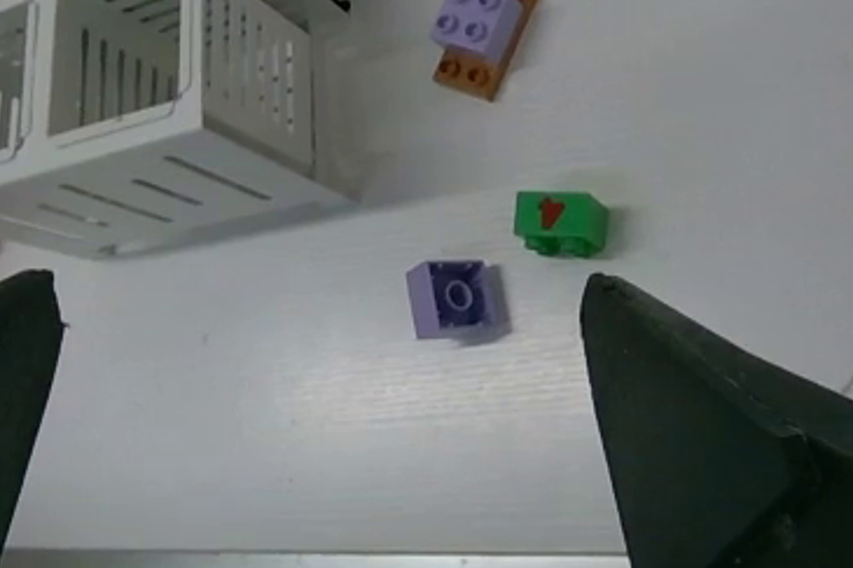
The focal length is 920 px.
If a hook dragged the containers at pixel (125, 71) horizontally until it lined up with the picture's centre, would it move right or left?
=> Right.
If a tool sits on the left side of the lavender lego at pixel (454, 298) in the camera's view and pushes it sideways, will the lavender lego at pixel (454, 298) move away from the gripper?
=> Yes.
If a printed copy of the photo were rotated by 180 degrees once, where would the containers at pixel (125, 71) be, right or left?
=> Right.
